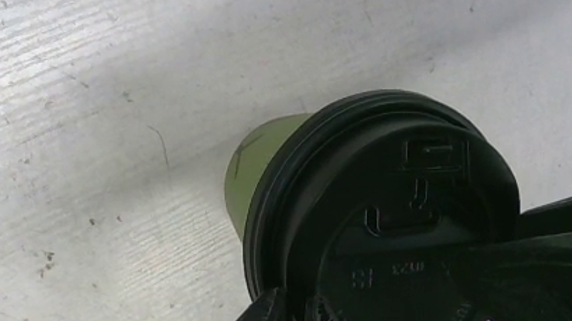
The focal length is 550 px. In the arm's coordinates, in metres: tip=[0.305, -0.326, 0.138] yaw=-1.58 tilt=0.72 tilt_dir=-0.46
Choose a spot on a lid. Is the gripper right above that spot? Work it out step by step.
Lid: pixel (405, 236)
Going straight down, the gripper lands at: (211, 216)
Offset right in the image ≈ 0.035 m
Offset up in the image ≈ 0.016 m (measured parallel to the ground, though from here the point appears below the landing spot)
Image right, in the arm's axes = (cos(yaw), sin(yaw)) = (cos(-1.58), sin(-1.58)) = (-0.009, -1.000)
Image up, in the arm's axes = (-sin(yaw), cos(yaw)) = (1.000, -0.009)
Move = offset right × image right + offset up × image up = 0.035 × (-0.009, -1.000) + 0.016 × (1.000, -0.009) = (0.016, -0.035) m
Goal = tip + move = (0.305, -0.326) + (0.016, -0.035) = (0.321, -0.361) m
Distance to move = √(0.016² + (-0.035)²) = 0.038 m
Lined up (within 0.02 m)? 0.038 ≥ 0.02, so no
